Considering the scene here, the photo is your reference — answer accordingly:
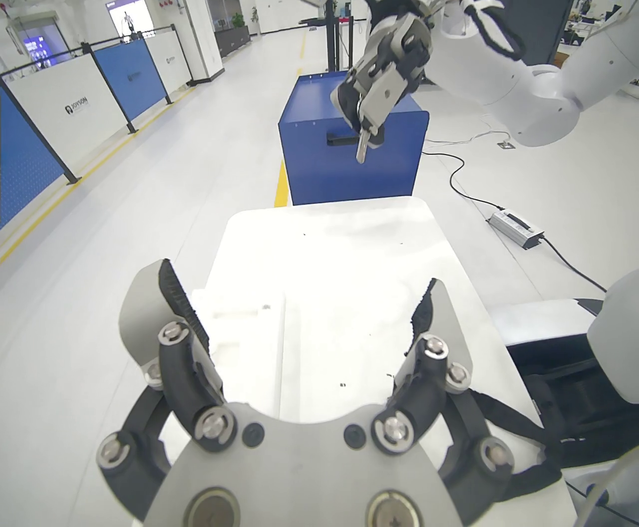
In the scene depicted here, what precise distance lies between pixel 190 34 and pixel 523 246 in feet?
20.653

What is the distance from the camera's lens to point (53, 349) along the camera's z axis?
120.9 cm

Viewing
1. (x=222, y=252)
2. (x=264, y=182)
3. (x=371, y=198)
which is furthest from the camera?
(x=264, y=182)

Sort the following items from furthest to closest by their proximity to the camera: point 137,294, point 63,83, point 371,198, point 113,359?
1. point 63,83
2. point 113,359
3. point 371,198
4. point 137,294

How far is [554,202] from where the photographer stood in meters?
1.558

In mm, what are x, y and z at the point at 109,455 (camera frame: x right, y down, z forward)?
(-55, 53, 61)

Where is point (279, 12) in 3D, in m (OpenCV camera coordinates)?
(-0.629, -6.008, 5.227)

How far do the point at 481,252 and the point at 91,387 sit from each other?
7.041ft

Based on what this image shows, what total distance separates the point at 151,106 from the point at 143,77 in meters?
0.406

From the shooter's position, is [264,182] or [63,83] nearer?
[264,182]

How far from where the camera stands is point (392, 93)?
18.1 cm

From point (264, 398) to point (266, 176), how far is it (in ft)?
6.692

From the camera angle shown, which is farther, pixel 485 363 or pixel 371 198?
pixel 371 198

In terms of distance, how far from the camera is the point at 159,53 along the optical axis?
3.826 meters

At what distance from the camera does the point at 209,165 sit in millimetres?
2350

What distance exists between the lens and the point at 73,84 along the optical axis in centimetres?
244.7

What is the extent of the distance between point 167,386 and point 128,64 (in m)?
5.061

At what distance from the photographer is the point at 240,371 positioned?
0.399m

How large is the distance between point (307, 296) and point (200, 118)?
395.3cm

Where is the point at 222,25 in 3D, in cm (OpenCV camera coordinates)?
(-199.0, -578.0, 528.5)

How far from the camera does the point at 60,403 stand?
3.350 feet

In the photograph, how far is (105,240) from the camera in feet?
5.805

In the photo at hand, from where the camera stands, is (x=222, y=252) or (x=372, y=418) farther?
(x=222, y=252)
